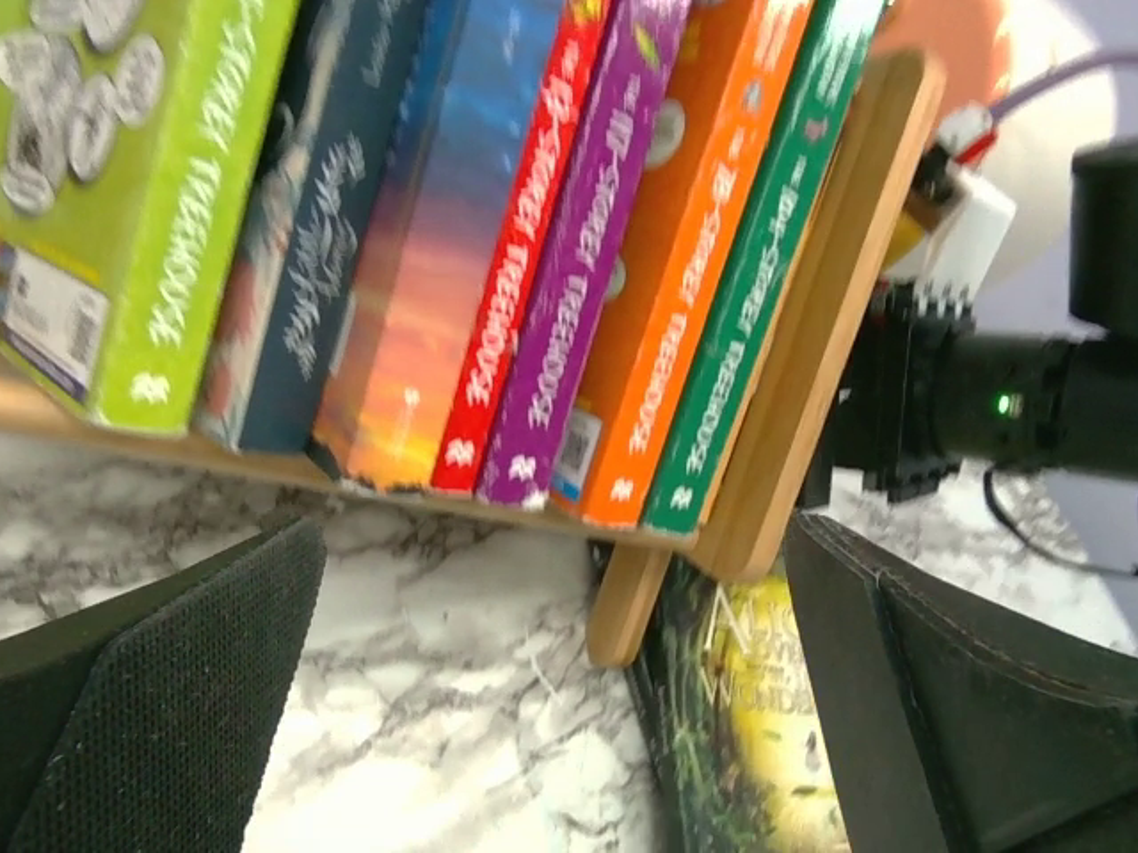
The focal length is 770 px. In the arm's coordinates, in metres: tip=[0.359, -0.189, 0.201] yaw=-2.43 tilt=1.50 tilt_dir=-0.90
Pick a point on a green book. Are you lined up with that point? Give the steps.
Green book: at (831, 54)
Where the gripper would land, going straight down: (310, 745)
Offset right in the picture ≈ 0.073 m
Offset up in the picture ≈ 0.170 m
Picture right, in the arm's axes = (cos(yaw), sin(yaw)) = (cos(-2.43), sin(-2.43)) = (-0.757, -0.653)
Picture up, in the arm's axes = (-sin(yaw), cos(yaw)) = (0.653, -0.757)
Move = offset right * picture right + offset up * picture up = 0.073 * (-0.757, -0.653) + 0.170 * (0.653, -0.757) = (0.056, -0.176) m
Goal = tip + move = (0.359, -0.189) + (0.056, -0.176) = (0.415, -0.365) m
Length of the move = sqrt(0.056^2 + (-0.176)^2) = 0.185 m
Lined up (within 0.02 m)? 0.185 >= 0.02, so no
